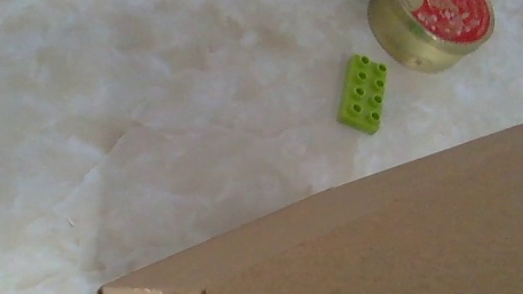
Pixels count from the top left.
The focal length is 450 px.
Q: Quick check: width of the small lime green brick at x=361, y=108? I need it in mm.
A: Looks like 32 millimeters.
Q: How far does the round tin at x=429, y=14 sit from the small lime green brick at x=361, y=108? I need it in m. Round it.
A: About 0.11 meters, straight-line.
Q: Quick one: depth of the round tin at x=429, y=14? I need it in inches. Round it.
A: Depth: 14 inches.
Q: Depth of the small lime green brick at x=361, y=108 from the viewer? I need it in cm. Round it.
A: Somewhere near 34 centimeters.
